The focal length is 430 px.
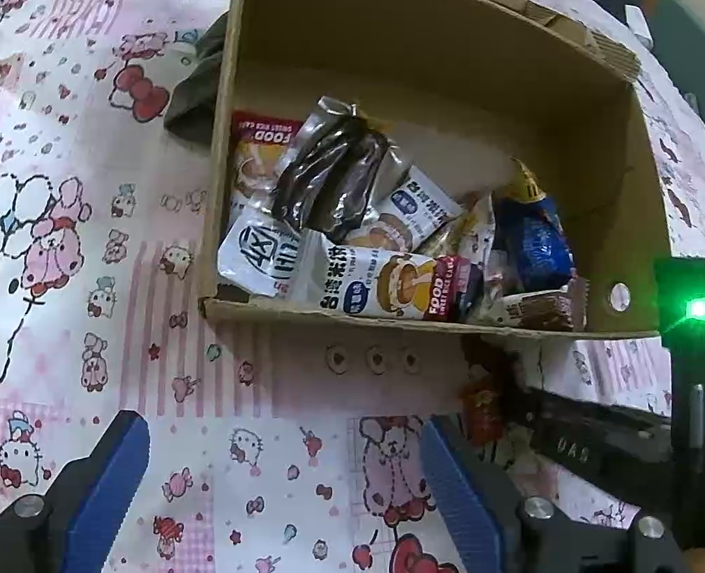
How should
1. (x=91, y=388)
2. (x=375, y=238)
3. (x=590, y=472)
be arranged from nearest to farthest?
(x=590, y=472) < (x=91, y=388) < (x=375, y=238)

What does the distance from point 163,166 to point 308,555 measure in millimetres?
244

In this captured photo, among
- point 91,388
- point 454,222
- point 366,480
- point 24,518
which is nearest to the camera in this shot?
point 24,518

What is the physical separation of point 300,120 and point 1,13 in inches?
14.02

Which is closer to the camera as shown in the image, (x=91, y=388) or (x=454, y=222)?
(x=91, y=388)

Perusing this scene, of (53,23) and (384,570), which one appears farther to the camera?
(53,23)

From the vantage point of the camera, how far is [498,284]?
0.816 feet

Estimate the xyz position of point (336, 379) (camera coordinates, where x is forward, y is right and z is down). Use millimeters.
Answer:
(231, -8, 50)

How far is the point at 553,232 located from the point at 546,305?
0.186ft

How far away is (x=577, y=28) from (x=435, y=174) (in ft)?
0.722

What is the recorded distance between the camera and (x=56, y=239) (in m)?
0.205

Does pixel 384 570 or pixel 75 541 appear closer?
pixel 75 541

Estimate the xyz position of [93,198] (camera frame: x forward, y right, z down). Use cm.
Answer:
(22.4, -15.5, -5.6)

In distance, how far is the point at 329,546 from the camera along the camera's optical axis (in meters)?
0.190

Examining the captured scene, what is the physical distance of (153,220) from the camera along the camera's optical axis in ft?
0.761

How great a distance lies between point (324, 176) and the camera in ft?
0.777

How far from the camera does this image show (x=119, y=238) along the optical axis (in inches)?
8.63

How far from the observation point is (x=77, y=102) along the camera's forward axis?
244 millimetres

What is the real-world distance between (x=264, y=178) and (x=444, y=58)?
0.148 meters

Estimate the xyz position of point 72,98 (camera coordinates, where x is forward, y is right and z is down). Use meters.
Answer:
(0.244, -0.198, -0.143)

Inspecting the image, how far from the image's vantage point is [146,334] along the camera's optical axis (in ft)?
0.664

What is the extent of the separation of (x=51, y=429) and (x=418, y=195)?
246mm

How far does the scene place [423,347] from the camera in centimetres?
25.8
